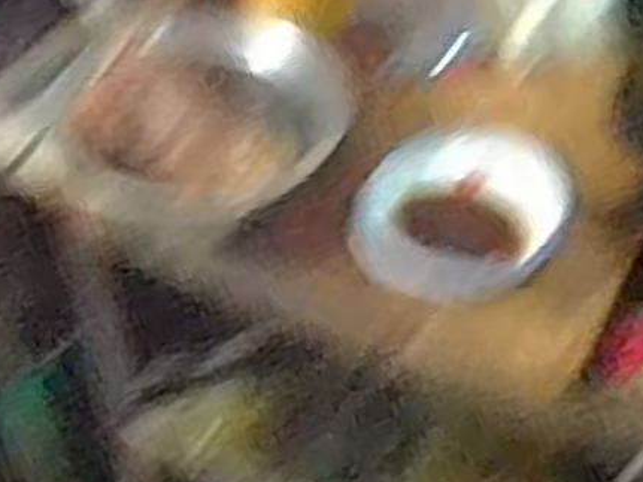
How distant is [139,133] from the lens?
3.153 feet

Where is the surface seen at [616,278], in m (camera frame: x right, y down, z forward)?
(0.238, 0.030, 0.960)

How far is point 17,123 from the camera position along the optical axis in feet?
3.436

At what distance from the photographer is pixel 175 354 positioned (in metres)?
1.307

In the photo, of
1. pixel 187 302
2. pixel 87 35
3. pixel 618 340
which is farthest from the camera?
pixel 187 302

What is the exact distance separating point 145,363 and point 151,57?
42.3 centimetres

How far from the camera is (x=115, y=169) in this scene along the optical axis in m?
0.953

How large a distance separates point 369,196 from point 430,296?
0.097m

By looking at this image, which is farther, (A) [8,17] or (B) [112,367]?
(B) [112,367]

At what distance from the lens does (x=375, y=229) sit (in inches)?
38.03

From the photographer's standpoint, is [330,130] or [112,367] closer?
[330,130]

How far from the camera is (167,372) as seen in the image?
1317 mm

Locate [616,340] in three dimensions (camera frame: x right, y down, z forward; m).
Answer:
(0.236, 0.080, 0.952)

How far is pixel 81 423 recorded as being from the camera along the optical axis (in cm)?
147.4

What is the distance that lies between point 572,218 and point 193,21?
15.24 inches

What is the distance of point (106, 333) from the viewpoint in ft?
4.116

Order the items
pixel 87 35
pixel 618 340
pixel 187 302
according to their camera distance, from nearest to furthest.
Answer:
pixel 618 340
pixel 87 35
pixel 187 302

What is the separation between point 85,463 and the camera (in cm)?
151.6

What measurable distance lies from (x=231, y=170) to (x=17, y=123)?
0.221 m

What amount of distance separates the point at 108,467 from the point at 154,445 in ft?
0.327

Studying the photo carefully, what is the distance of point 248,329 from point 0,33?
0.412m

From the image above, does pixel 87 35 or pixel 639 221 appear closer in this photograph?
pixel 639 221

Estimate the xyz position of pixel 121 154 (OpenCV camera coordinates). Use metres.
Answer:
(-0.165, -0.071, 0.957)
